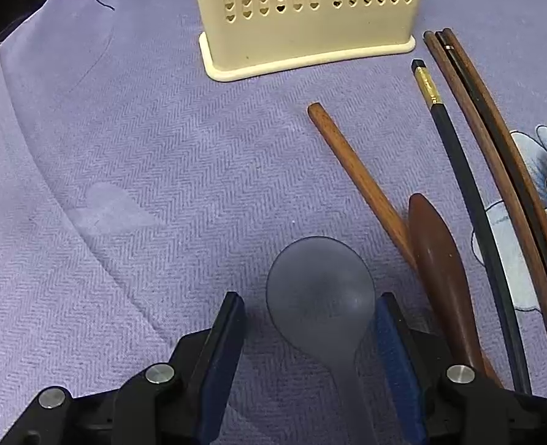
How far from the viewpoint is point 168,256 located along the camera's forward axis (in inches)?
5.64

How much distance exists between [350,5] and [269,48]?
5.1cm

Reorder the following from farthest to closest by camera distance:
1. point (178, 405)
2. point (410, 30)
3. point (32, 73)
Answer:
point (32, 73) > point (410, 30) > point (178, 405)

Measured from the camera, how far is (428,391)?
6.9 cm

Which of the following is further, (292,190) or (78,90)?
(78,90)

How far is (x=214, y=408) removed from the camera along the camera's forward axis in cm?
7.6

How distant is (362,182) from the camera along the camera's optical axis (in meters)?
0.152

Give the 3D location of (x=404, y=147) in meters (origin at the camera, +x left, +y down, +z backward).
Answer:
(-0.061, -0.035, -0.166)

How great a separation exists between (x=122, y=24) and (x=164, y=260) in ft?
0.683

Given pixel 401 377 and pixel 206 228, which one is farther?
pixel 206 228

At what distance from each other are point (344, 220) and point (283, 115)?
0.216ft

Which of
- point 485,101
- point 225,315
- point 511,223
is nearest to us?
point 225,315

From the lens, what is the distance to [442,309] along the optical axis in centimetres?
11.0

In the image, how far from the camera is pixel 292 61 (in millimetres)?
200

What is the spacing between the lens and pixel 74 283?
5.45 inches

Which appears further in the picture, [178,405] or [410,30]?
[410,30]

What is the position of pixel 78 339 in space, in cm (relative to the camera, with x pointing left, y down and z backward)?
(7.5, 4.5, -12.6)

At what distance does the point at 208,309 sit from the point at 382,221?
74 mm

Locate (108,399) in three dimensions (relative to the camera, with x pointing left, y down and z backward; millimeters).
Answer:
(39, 41, -74)

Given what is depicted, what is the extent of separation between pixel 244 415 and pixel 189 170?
10.5 cm

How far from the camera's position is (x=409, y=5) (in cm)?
18.3

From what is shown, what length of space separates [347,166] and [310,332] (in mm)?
73

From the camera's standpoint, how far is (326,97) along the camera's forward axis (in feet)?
0.612
